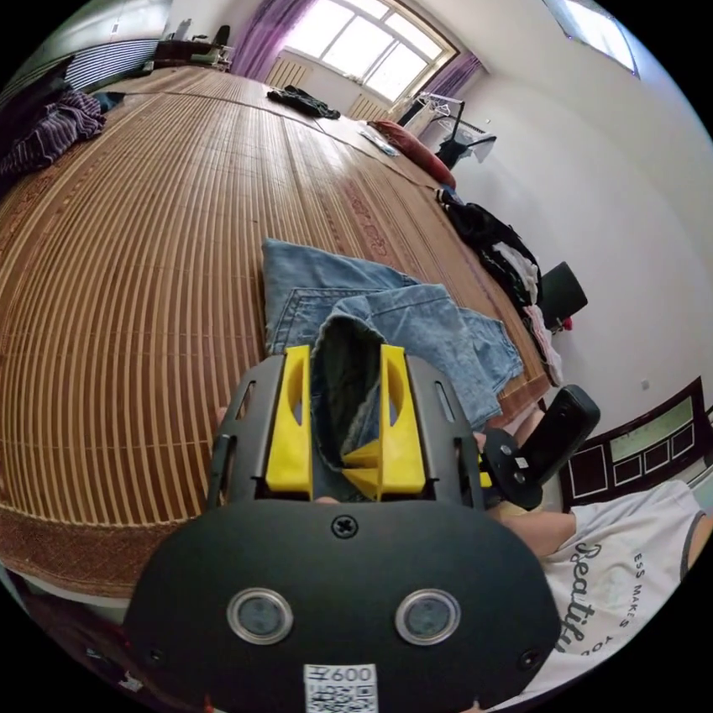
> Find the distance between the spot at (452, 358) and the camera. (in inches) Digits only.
15.1
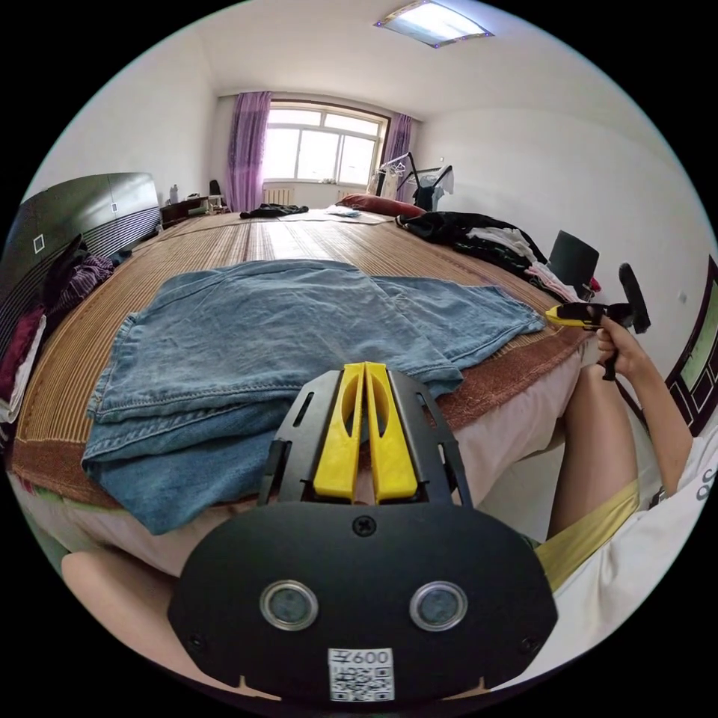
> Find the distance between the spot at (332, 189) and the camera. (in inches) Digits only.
122.3
